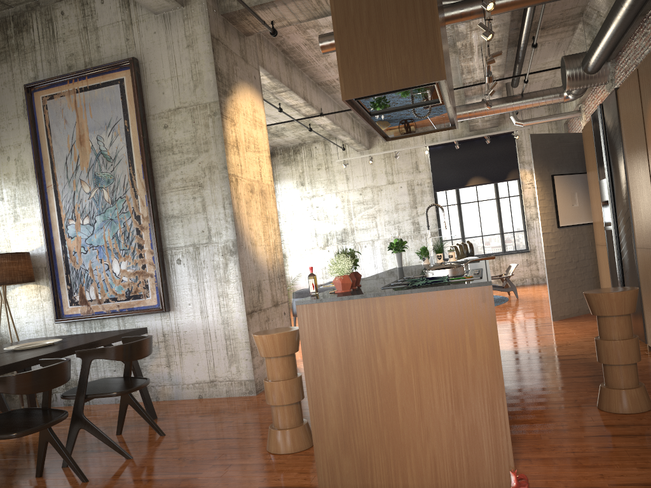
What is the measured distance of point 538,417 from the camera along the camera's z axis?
463 centimetres

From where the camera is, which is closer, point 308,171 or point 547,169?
point 547,169

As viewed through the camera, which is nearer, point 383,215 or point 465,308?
point 465,308

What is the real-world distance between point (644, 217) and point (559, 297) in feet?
12.0

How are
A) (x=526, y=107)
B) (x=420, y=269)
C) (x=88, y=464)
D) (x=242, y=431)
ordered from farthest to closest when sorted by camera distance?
(x=526, y=107) > (x=420, y=269) > (x=242, y=431) > (x=88, y=464)

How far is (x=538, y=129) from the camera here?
52.8ft

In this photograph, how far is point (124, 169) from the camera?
22.8 feet

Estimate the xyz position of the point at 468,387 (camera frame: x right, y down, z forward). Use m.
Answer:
(0.87, 0.76, 3.42)

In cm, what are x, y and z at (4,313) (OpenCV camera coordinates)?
(-434, 70, 762)

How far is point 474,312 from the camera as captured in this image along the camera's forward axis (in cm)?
339

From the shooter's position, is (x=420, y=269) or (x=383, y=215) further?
(x=383, y=215)

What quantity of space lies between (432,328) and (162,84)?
4.98m

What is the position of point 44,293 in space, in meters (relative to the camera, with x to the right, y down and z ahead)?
(-3.71, 0.42, 7.43)

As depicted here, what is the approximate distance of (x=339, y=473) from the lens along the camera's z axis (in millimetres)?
3666

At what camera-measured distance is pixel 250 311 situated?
680 centimetres

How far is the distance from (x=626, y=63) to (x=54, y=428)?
32.4 feet

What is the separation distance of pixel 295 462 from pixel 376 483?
876 mm

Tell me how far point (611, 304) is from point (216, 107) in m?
4.70

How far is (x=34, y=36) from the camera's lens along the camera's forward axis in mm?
7303

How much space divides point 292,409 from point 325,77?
28.9 ft

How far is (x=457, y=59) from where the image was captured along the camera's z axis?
1171 centimetres

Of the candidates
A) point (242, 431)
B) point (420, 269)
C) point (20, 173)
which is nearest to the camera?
point (242, 431)

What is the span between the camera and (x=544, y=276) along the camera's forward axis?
1622cm
